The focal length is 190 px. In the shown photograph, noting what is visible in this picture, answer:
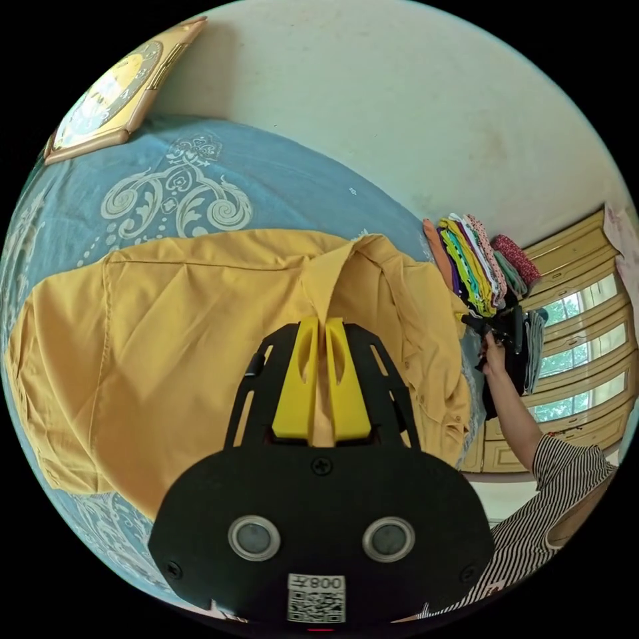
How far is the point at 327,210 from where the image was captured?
352mm

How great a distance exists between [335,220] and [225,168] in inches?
9.56

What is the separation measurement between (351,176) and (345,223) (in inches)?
10.02

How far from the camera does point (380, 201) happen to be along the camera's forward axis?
52.0cm

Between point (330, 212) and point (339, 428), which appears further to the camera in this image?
point (330, 212)

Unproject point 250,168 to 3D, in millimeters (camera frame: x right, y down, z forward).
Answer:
(-135, -303, 272)

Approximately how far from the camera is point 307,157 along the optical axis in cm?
37.8

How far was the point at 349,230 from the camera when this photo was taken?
37.2cm

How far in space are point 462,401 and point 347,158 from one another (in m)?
0.809

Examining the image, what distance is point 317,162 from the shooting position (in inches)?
15.41

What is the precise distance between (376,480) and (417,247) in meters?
0.716

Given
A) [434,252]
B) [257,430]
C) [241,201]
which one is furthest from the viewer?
[434,252]

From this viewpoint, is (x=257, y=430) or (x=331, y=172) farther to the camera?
(x=331, y=172)

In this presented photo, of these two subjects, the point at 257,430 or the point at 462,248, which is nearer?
the point at 257,430

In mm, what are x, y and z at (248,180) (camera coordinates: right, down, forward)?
(-129, -259, 264)

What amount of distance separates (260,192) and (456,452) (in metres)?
0.764

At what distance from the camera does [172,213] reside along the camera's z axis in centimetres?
18.4

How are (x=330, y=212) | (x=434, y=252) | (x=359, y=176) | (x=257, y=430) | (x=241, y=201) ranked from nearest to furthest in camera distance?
1. (x=257, y=430)
2. (x=241, y=201)
3. (x=330, y=212)
4. (x=359, y=176)
5. (x=434, y=252)

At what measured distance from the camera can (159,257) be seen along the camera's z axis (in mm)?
163

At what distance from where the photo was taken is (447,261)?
638 millimetres

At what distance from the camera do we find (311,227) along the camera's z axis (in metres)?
0.314

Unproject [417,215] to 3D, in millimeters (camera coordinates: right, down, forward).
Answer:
(445, -502, 714)

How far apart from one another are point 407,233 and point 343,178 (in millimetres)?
293
